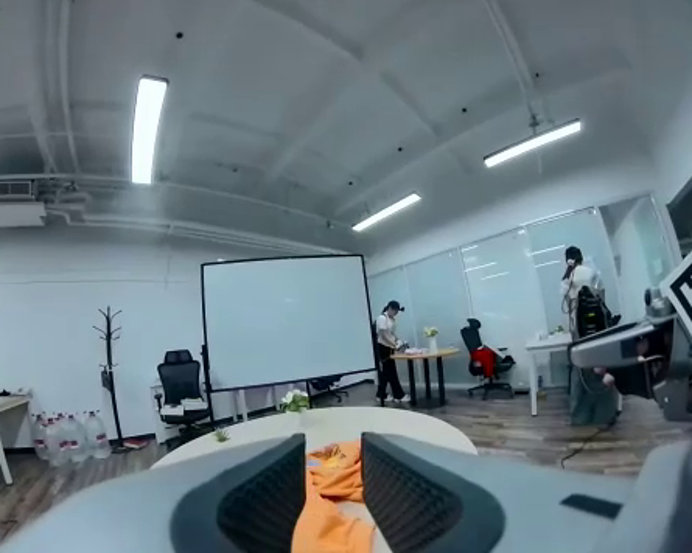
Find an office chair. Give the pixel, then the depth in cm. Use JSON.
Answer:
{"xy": [184, 387], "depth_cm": 221.9}

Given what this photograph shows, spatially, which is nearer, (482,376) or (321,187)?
(482,376)

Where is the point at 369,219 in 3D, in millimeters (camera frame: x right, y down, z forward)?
(367, -895, 3717)

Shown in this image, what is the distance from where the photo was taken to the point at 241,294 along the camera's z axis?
152.0cm

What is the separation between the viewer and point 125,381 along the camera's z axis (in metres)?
1.969

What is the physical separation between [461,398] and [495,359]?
75.7 cm

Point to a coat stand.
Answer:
[108,362]

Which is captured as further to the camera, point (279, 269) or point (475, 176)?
point (475, 176)

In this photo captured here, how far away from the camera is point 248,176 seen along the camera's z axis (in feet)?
11.576

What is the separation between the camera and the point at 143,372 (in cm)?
217.2

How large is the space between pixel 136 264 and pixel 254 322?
255.7 centimetres

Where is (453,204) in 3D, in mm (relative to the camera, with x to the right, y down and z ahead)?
(1908, -1332, 4070)

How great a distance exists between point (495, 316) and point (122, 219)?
5.298 meters

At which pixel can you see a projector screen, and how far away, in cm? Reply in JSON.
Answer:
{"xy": [285, 322], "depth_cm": 155.3}

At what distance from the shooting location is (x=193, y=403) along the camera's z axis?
6.721ft

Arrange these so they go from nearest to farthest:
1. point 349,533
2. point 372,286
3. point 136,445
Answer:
point 349,533 < point 136,445 < point 372,286

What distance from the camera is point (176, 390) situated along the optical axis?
2142mm

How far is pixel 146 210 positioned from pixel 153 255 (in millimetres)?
656

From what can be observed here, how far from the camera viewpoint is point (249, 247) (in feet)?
13.082

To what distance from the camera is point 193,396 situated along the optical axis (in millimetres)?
2225
